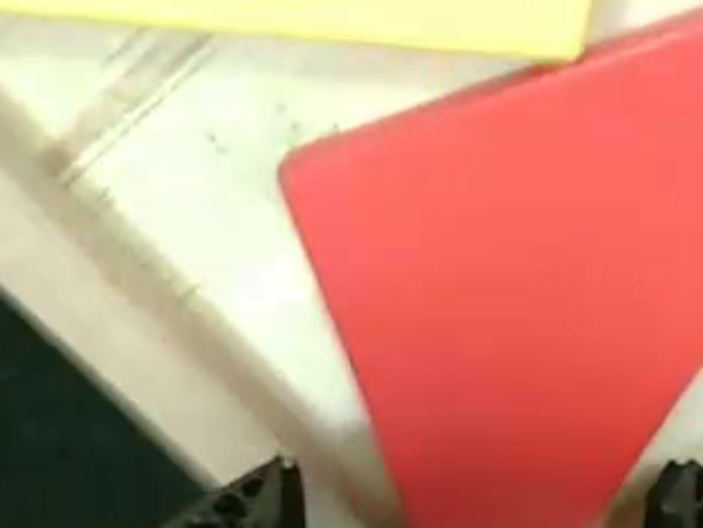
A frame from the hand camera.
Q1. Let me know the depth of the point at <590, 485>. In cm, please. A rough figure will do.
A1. 12

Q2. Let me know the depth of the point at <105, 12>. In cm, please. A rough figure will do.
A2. 11

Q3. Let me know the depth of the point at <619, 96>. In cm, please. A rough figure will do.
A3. 11

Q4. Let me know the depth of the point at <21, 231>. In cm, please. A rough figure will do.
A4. 11

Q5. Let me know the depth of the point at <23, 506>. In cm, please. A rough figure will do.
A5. 13

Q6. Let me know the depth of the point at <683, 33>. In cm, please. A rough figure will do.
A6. 10

